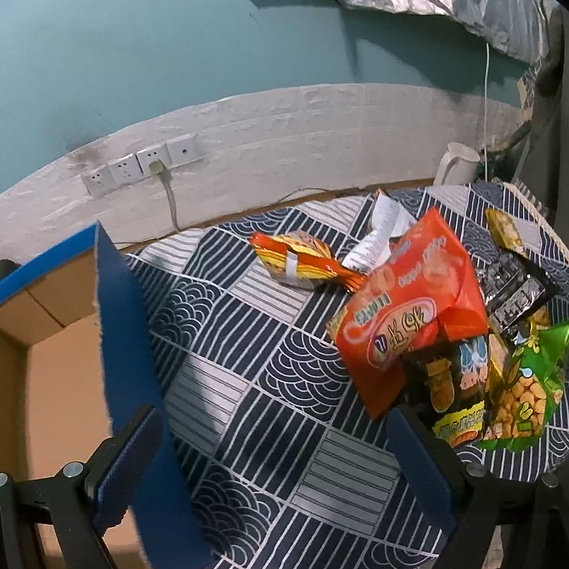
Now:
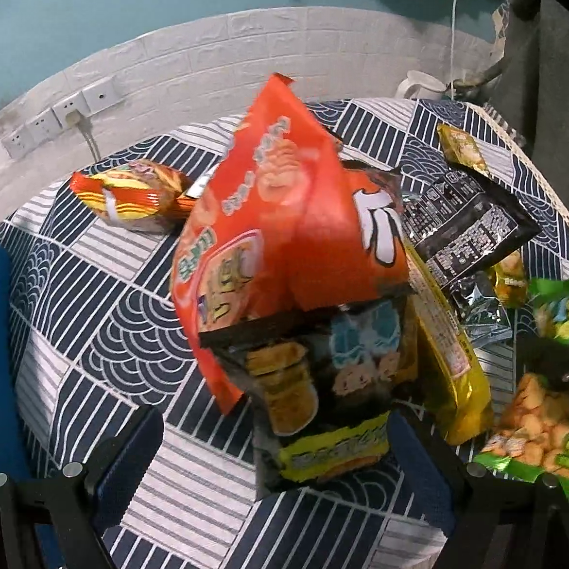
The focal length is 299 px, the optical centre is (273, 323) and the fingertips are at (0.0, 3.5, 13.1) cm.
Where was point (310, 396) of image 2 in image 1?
[451, 389]
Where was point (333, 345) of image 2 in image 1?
[461, 360]
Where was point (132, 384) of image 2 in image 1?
[303, 399]
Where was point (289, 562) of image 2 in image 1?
[420, 522]
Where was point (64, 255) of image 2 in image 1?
[226, 296]
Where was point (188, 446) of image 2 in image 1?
[348, 443]
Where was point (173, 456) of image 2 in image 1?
[338, 450]
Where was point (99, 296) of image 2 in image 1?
[266, 332]
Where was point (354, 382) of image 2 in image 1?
[469, 382]
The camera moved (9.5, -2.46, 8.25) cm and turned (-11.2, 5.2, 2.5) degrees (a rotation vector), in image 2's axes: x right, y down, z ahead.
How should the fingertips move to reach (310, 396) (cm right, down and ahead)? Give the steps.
In image 1: (451, 389)
Lens distortion: too large to triangulate
Depth ≈ 11.5 cm
Right of the camera = (x - centre x) * depth / focal length = (310 - 273) * 11.5 / 299 = 1.4 cm
Down from the camera = (y - centre y) * depth / focal length = (396 - 323) * 11.5 / 299 = 2.8 cm
From the fingertips = (right, down, depth) - fingertips = (1.4, 2.8, 11.5) - (0.0, 3.5, 13.1) = (1.4, -0.7, -1.6) cm
Between the fingers? yes
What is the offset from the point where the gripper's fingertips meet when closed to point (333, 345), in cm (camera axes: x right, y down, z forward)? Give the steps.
In image 1: (461, 360)
Lens distortion: too large to triangulate
Depth ≈ 11.4 cm
Right of the camera = (x - centre x) * depth / focal length = (333 - 273) * 11.4 / 299 = 2.3 cm
Down from the camera = (y - centre y) * depth / focal length = (345 - 323) * 11.4 / 299 = 0.8 cm
From the fingertips = (right, down, depth) - fingertips = (2.3, 0.8, 11.4) - (0.0, 3.5, 13.1) = (2.3, -2.7, -1.7) cm
Between the fingers? no
